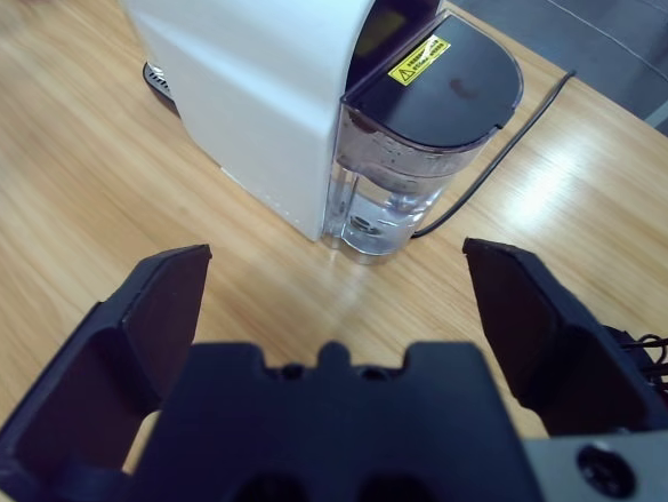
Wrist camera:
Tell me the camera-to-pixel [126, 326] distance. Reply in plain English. The camera sees pixel [126, 326] at a depth of 7.2 cm.
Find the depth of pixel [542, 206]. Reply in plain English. The range from the camera to pixel [542, 206] is 36.6 cm.
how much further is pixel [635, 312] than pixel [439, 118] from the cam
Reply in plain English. The additional distance from the camera to pixel [635, 312], beyond pixel [439, 118], is 15.5 cm.
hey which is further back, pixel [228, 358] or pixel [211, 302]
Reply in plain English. Of the two, pixel [228, 358] and pixel [211, 302], the farther is pixel [211, 302].
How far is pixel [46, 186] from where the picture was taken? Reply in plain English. Pixel [46, 186] is at a depth of 31.6 cm.
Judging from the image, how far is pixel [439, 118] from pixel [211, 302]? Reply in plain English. Going straight from pixel [439, 118] to pixel [211, 302] covers 22.5 cm.
